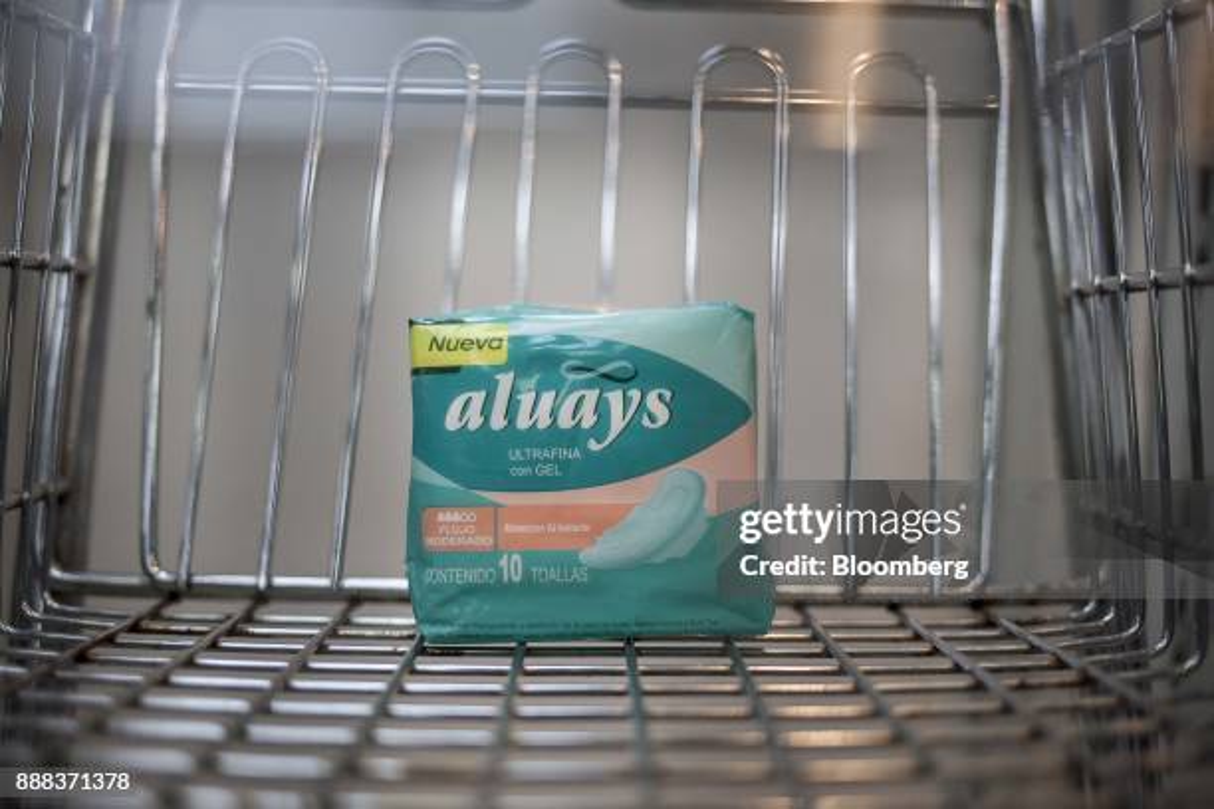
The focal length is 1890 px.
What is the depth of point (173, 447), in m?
0.649
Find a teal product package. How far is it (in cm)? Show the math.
Location: (582, 474)
Edges: (411, 510), (756, 435)
Apparent size = √((756 − 411)² + (510 − 435)²) = 353 px
Actual size ≈ 10.5 cm
Depth = focal length × actual size ÷ apparent size = 1890 × 10.5 ÷ 353 = 56.2 cm
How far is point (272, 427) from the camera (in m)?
0.650
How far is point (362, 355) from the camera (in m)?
0.634
